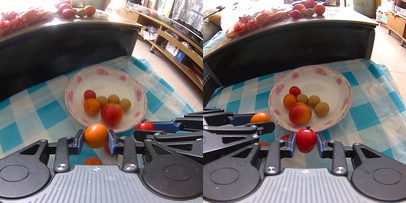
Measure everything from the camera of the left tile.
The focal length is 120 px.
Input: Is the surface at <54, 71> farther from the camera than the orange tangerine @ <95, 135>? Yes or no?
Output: yes
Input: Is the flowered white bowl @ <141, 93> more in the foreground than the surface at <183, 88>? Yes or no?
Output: yes
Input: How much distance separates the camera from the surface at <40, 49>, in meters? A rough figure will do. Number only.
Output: 0.21
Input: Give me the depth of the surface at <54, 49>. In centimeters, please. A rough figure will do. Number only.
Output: 23
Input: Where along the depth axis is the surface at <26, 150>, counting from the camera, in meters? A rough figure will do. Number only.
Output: 0.07
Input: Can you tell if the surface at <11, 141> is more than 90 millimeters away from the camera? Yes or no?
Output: yes
